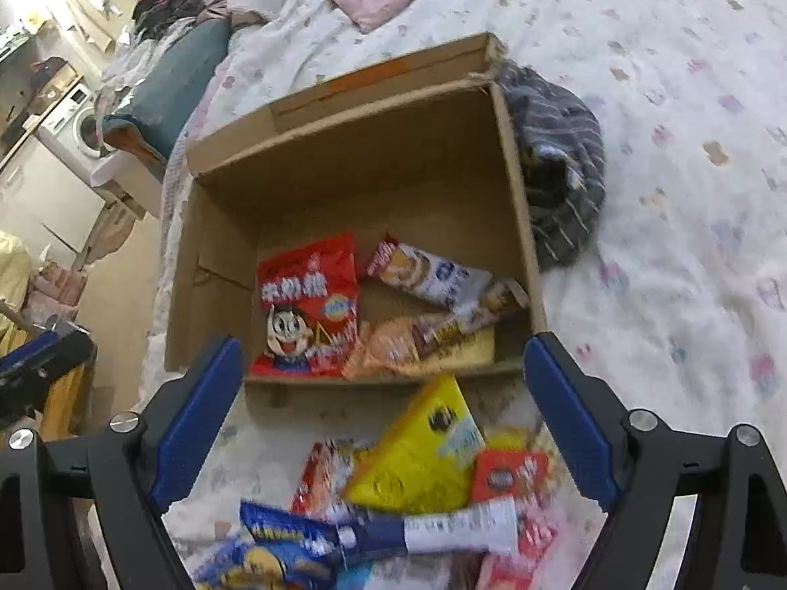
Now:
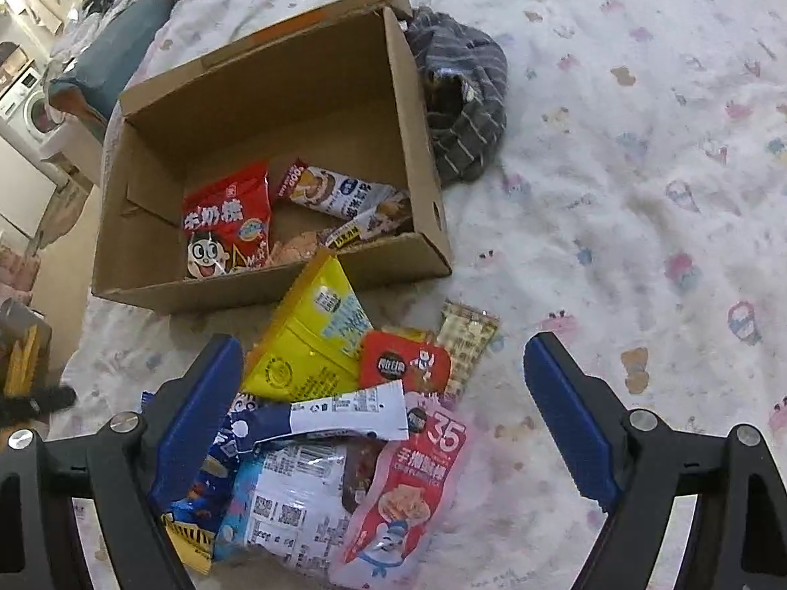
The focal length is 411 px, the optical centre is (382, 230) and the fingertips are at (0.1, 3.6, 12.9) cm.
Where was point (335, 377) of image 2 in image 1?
[445, 490]
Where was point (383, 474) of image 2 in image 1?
[486, 576]
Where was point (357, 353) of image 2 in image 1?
[470, 469]
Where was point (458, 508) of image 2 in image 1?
out of view
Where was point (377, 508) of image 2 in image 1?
out of view
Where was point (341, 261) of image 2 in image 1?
[456, 378]
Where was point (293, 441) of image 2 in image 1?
[404, 554]
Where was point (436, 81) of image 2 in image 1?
[535, 159]
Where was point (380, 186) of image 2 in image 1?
[478, 273]
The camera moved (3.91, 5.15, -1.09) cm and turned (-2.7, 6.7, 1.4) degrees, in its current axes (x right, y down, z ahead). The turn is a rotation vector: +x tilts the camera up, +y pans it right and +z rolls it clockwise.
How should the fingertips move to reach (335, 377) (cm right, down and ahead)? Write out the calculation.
Same point in image 1: (445, 490)
Lens distortion: too large to triangulate
Estimated depth ~ 20.5 cm
Right of the camera ~ -2.5 cm
Down from the camera ~ 7.8 cm
Offset = (right, down, depth) - fingertips = (-2.5, 7.8, 20.5) - (0.1, 3.6, 12.9) = (-2.6, 4.2, 7.6) cm
If I closed now, would that point be between the fingertips? no
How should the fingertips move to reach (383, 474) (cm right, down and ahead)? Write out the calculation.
Same point in image 1: (486, 576)
Lens distortion: too large to triangulate
Estimated depth ~ 17.5 cm
Right of the camera ~ 0.0 cm
Down from the camera ~ 11.9 cm
Offset = (right, down, depth) - fingertips = (0.0, 11.9, 17.5) - (0.1, 3.6, 12.9) = (-0.1, 8.3, 4.6) cm
If I closed now, would that point be between the fingertips? no
